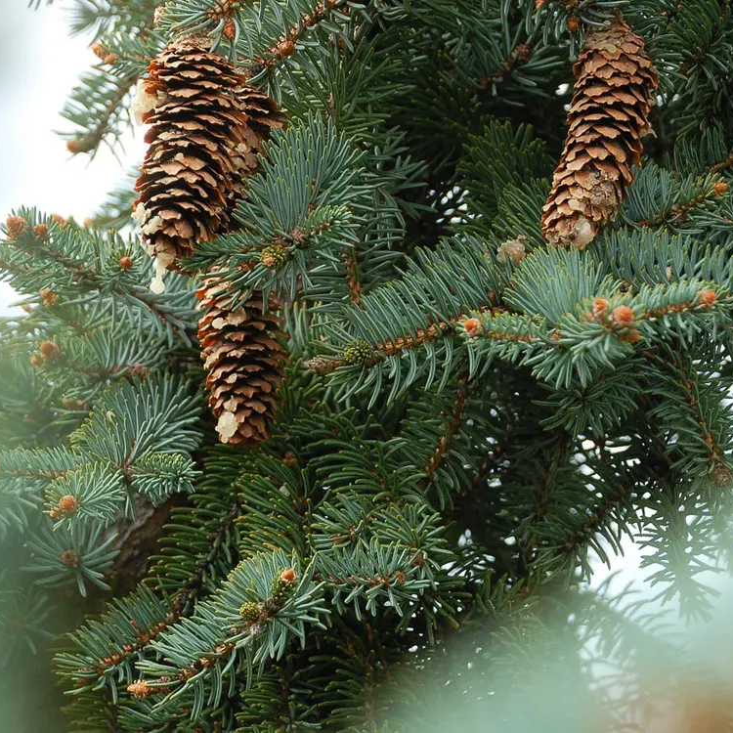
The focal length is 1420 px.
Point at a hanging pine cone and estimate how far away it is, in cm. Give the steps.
Position in the image: (189, 148)
Edges: (172, 268), (199, 38)
Size in pixels = √((199 - 172)² + (268 - 38)²) = 232 px
True size ≈ 9.2 cm
Distance from the camera = focal length · true size / size in pixels = 1420 · 9.2 / 232 = 56.3 cm
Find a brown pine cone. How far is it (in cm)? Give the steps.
Position in the image: (601, 136)
Edges: (572, 245), (628, 29)
Size in pixels = √((628 - 572)² + (245 - 29)²) = 223 px
True size ≈ 8.9 cm
Distance from the camera = focal length · true size / size in pixels = 1420 · 8.9 / 223 = 56.7 cm
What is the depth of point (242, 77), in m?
0.59
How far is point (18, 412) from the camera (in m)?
0.69
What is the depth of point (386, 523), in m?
0.58
